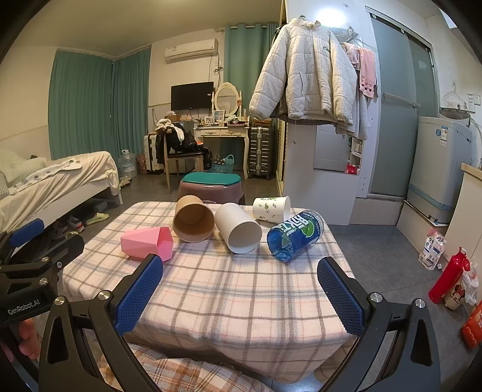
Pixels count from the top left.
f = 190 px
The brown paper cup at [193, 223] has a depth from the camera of 45.0 centimetres.
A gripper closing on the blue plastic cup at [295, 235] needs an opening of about 6.4 centimetres.
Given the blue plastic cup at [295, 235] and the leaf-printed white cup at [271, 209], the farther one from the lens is the leaf-printed white cup.
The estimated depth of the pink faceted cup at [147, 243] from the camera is 28.7 centimetres.
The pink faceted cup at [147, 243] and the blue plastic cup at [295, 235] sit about 25.5 centimetres from each other.
